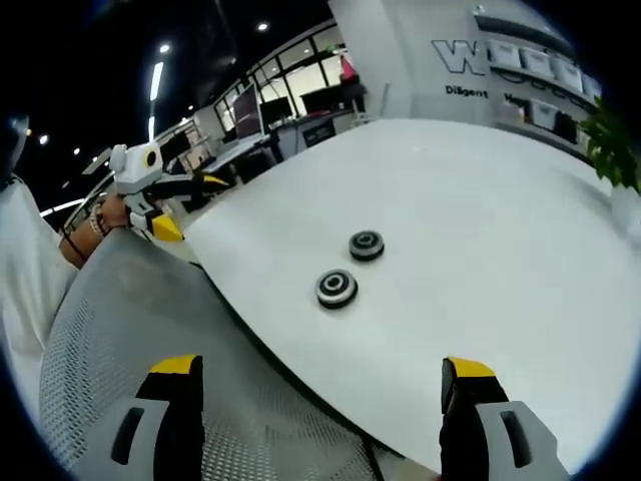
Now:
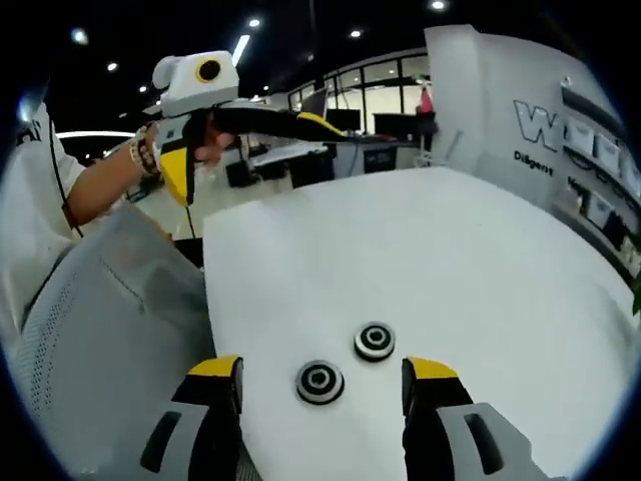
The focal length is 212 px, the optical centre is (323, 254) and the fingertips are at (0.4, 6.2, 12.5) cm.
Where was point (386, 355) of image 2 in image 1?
[378, 251]
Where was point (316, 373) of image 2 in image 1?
[331, 279]
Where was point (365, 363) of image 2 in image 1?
[365, 264]
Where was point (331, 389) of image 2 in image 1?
[347, 288]
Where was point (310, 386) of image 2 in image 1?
[328, 290]
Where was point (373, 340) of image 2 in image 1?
[363, 242]
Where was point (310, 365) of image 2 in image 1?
[324, 276]
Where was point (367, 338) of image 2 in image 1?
[358, 242]
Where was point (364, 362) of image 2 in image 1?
[364, 263]
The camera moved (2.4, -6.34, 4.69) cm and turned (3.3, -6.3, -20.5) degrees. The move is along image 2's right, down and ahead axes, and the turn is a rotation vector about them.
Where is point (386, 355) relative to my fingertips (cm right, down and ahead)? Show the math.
Same point in image 1: (378, 251)
Lens distortion: too large to triangulate
Estimated depth: about 18.7 cm
Right of the camera: about 6.2 cm
Down from the camera: about 10.0 cm
From the fingertips = (right, down, depth) - fingertips = (6.2, 10.0, 18.7) - (0.4, 6.2, 12.5) = (5.8, 3.8, 6.2) cm
Is that point where the fingertips would close? no
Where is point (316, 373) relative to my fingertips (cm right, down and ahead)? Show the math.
Same point in image 1: (331, 279)
Lens distortion: too large to triangulate
Estimated depth: about 17.1 cm
Right of the camera: about -0.6 cm
Down from the camera: about 10.7 cm
From the fingertips = (right, down, depth) - fingertips = (-0.6, 10.7, 17.1) - (0.4, 6.2, 12.5) = (-1.0, 4.5, 4.6) cm
Is that point where the fingertips would close? no
